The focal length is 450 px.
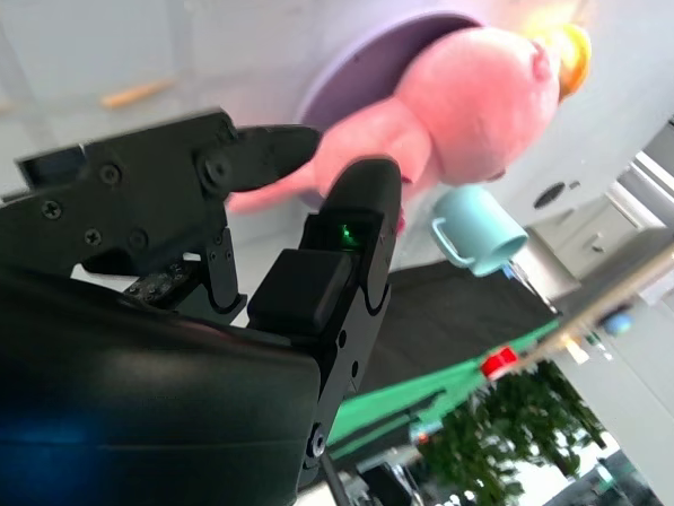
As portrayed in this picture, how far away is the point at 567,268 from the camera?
2.359m

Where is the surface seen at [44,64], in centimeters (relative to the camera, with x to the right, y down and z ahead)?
(-15.1, -9.7, 22.6)

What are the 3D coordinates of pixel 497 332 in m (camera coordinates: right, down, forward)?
(0.405, 0.202, 1.127)

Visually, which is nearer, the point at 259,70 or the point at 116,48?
the point at 116,48

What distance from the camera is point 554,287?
228.6 centimetres

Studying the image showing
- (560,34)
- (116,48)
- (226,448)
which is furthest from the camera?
(560,34)

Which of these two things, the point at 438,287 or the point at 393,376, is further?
the point at 438,287

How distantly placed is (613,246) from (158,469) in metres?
2.457

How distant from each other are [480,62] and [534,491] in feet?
16.673

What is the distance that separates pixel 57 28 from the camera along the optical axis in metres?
0.217

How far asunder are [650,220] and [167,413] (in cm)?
235.8

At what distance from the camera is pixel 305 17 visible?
279 mm

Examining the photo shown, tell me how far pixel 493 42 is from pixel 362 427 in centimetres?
98.8

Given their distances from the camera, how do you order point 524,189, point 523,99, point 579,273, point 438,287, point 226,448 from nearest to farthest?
point 226,448
point 523,99
point 524,189
point 438,287
point 579,273

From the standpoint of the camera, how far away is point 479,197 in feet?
1.801

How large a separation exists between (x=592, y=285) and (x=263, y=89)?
2.452m

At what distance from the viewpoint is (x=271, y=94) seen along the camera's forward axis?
312mm

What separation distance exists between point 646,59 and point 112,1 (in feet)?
1.925

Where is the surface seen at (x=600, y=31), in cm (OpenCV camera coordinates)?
(26.1, -22.1, 44.3)

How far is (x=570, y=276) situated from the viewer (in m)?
2.357

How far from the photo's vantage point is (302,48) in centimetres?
29.6

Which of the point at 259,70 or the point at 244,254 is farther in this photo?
the point at 244,254

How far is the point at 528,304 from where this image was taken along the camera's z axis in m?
1.202
